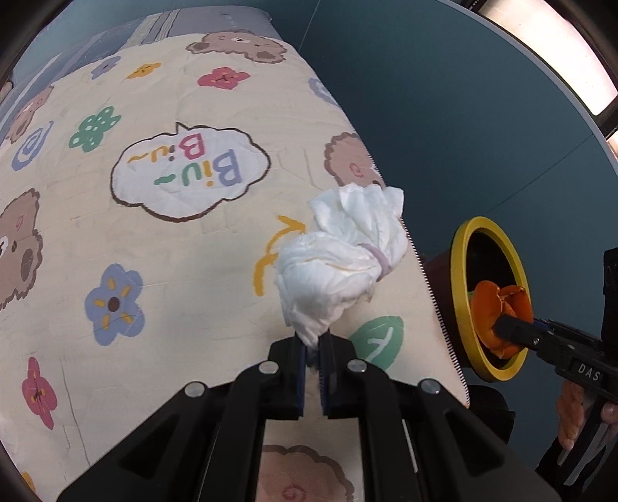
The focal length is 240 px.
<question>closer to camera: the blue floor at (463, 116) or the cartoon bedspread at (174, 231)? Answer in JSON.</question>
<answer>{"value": "cartoon bedspread"}</answer>
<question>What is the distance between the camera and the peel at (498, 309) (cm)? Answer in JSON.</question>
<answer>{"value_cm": 13}</answer>
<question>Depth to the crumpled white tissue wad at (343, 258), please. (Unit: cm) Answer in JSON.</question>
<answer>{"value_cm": 10}</answer>
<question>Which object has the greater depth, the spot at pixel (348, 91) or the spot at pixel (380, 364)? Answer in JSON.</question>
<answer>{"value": "spot at pixel (348, 91)"}</answer>
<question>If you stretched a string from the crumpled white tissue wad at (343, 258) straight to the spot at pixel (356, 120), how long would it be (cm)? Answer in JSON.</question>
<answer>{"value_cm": 99}</answer>
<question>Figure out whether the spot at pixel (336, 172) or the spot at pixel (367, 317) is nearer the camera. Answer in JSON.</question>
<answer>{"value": "spot at pixel (367, 317)"}</answer>
